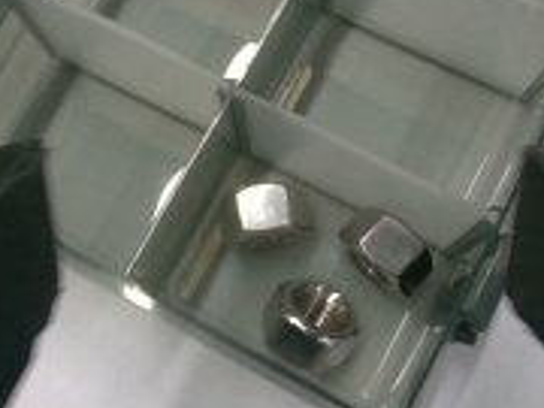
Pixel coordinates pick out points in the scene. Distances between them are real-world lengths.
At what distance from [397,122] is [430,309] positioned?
5.3cm

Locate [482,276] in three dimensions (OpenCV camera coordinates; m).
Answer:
(0.045, 0.016, 0.141)

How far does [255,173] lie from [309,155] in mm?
28

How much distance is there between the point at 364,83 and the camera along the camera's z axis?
0.190 m

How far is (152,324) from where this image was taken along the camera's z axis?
0.577 ft

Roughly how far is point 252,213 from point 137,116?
0.154 feet

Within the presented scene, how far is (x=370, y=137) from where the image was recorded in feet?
0.611

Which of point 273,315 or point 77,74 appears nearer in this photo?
point 273,315

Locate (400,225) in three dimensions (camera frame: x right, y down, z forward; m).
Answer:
(0.032, 0.006, 0.166)

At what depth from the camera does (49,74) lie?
7.64 inches

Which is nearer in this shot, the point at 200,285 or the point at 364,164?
the point at 364,164

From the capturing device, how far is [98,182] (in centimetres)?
18.6

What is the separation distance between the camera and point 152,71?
16.4cm

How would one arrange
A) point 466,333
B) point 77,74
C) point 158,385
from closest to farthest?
point 466,333 → point 158,385 → point 77,74

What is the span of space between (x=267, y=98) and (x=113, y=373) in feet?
0.282

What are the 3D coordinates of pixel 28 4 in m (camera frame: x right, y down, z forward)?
(-0.060, -0.049, 0.162)

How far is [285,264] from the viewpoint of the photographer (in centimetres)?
17.8

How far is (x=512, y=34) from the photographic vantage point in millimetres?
162

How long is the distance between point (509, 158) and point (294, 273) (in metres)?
0.067

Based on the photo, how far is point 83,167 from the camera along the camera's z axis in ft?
0.615

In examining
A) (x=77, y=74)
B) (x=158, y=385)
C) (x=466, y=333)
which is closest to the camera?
(x=466, y=333)

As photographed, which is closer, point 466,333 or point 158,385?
point 466,333

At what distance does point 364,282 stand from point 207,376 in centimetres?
4.9
